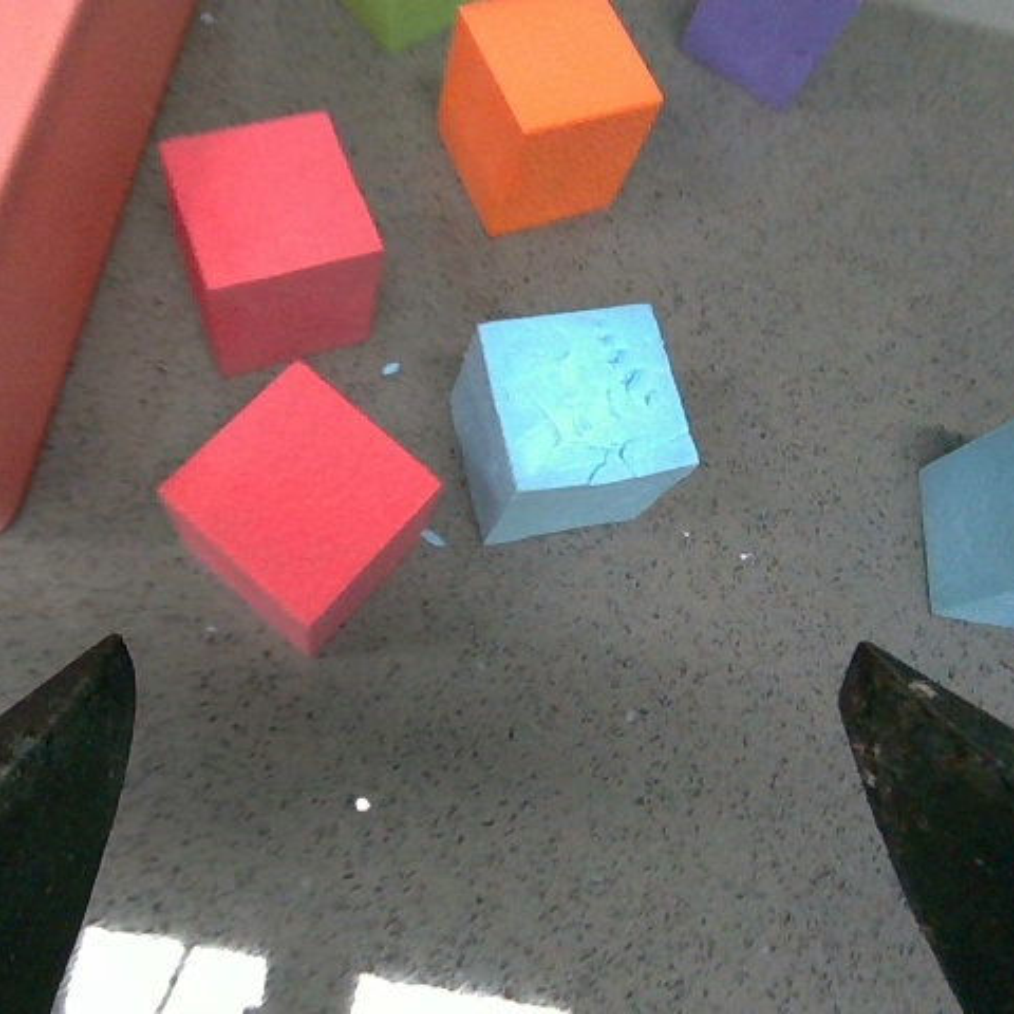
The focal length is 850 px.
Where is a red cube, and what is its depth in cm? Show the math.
Location: (279, 241)
Endpoints: (249, 125), (309, 353)
Apparent span = √((309 − 249)² + (353 − 125)²) = 236 px
Physical span ≈ 8.0 cm
Depth = focal length × physical span / apparent span = 850 × 8.0 / 236 = 28.8 cm
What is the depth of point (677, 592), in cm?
31.2
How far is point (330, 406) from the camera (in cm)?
25.4
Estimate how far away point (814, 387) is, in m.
0.351
